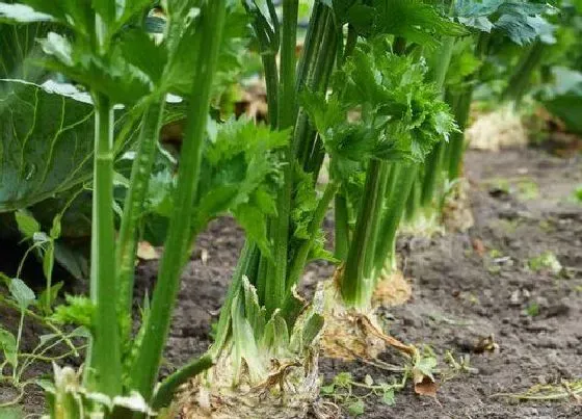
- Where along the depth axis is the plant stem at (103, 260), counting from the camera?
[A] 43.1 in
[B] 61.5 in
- A
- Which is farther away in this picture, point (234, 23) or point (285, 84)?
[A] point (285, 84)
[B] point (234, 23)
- A
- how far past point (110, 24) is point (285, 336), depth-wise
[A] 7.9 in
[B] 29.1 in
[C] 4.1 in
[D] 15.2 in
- A
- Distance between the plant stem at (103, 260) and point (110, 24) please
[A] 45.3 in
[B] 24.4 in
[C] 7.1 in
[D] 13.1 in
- C
